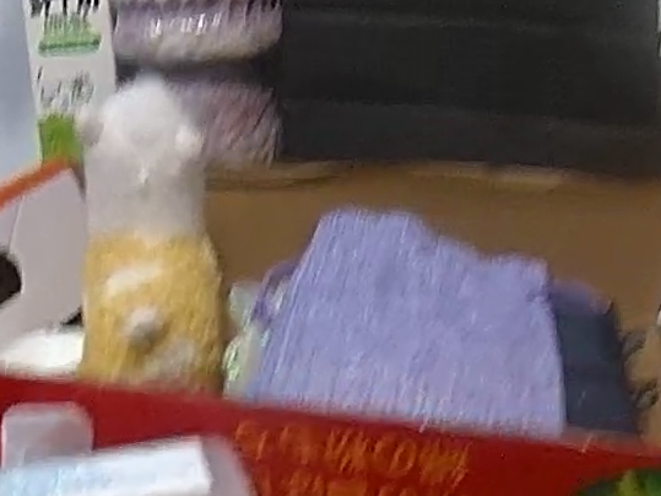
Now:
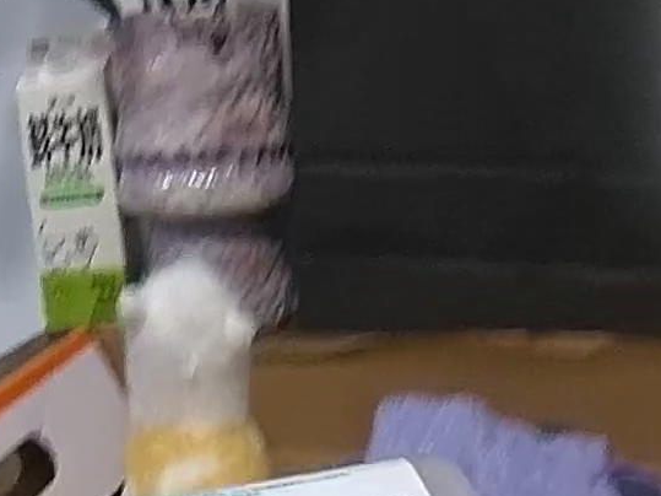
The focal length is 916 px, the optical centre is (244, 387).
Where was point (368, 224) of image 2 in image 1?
[353, 71]
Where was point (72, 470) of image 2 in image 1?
[38, 285]
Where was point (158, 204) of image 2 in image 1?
[150, 49]
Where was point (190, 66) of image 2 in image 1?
out of view
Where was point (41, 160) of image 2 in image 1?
[39, 9]
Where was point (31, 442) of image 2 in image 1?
out of view
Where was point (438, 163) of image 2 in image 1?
[423, 14]
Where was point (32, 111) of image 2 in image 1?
out of view
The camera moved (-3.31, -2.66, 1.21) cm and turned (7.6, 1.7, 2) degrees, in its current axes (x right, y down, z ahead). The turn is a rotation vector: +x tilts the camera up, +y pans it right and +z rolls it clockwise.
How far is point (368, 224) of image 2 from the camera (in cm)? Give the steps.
Match in image 1: (353, 71)
Lens distortion: too large to triangulate
Depth ≈ 60.2 cm
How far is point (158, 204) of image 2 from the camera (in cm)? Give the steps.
Match in image 1: (150, 49)
Lens distortion: too large to triangulate
Depth ≈ 63.7 cm
